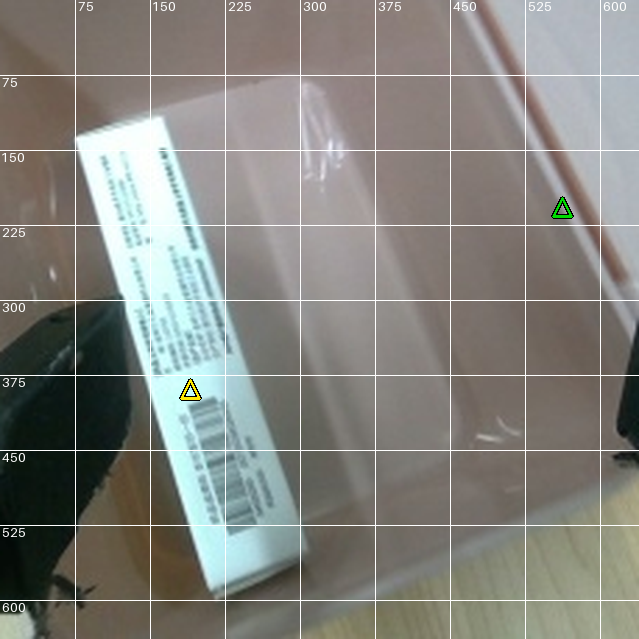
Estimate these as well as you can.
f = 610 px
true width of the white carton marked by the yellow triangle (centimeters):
2.7
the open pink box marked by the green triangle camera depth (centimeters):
16.3
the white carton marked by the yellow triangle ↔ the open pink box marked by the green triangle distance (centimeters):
11.3
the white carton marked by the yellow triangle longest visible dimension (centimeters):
14.1
